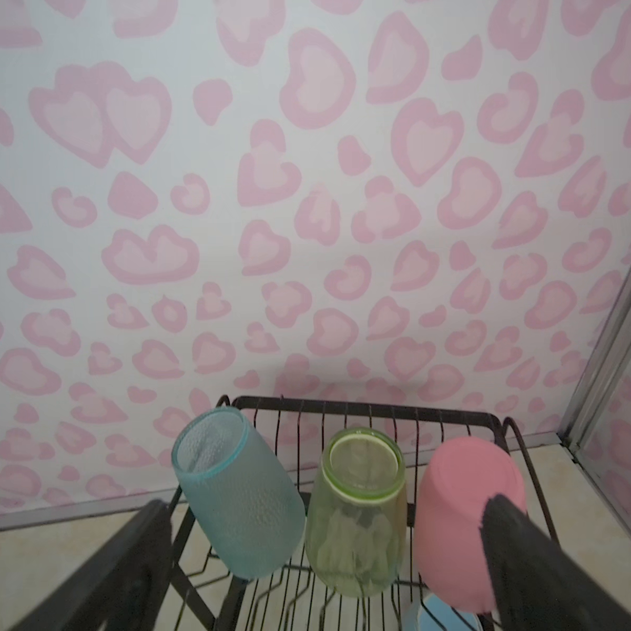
For the racked pink tumbler located at <470, 471> to be centred across the width of the image, it must move to the left.
Taking the racked pink tumbler located at <470, 471> as reference, the green tumbler located at <355, 527> appears on the left side in the photo.
